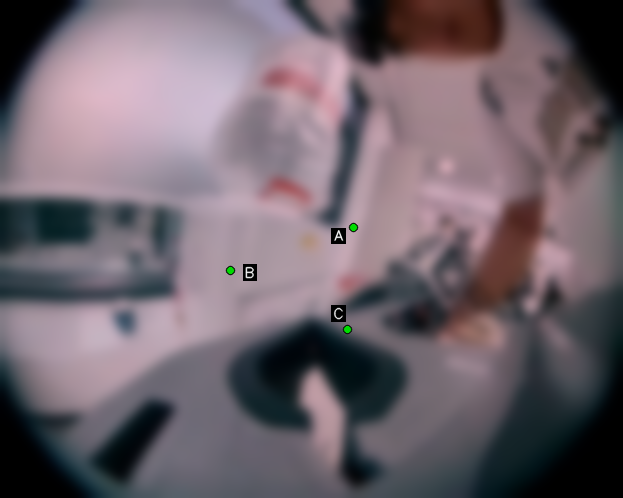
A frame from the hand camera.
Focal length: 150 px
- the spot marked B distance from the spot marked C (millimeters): 131
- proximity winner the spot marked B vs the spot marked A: spot marked B
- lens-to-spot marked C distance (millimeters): 81
